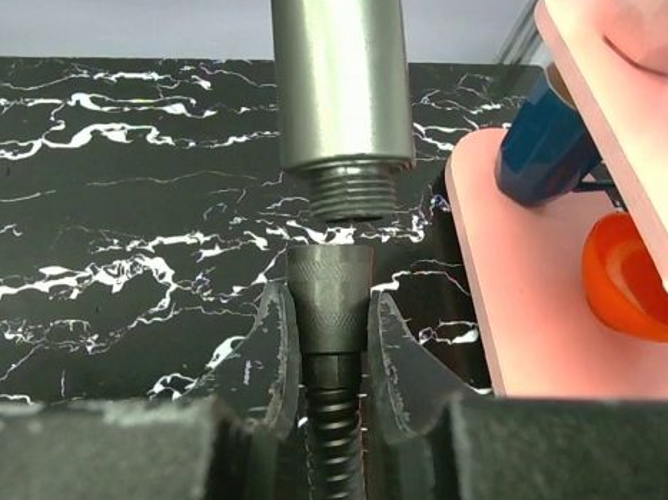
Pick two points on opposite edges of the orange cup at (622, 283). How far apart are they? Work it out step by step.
Physical span ≈ 9.2 cm
Edge pixels: (593, 229), (653, 341)
Span in the image = sqrt((653 - 593)^2 + (341 - 229)^2) = 127 px
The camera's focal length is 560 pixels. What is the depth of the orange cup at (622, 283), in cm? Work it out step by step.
Distance from the camera = focal length * physical span / span in the image = 560 * 9.2 / 127 = 40.6 cm
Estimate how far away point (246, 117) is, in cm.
52.0
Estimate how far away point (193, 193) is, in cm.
44.6
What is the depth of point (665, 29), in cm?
34.9
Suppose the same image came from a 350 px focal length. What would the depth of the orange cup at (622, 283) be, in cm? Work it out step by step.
Distance from the camera = focal length * physical span / span in the image = 350 * 9.2 / 127 = 25.4 cm
